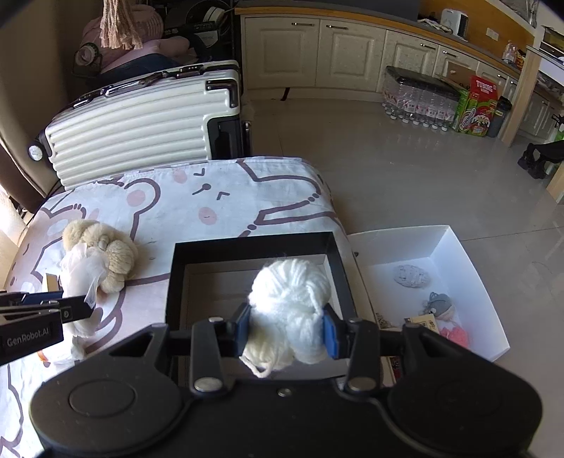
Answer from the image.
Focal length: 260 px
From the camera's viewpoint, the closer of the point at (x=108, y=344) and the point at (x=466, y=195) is the point at (x=108, y=344).
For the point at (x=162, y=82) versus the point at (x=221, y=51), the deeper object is the point at (x=221, y=51).
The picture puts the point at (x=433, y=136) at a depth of 106.2 cm.
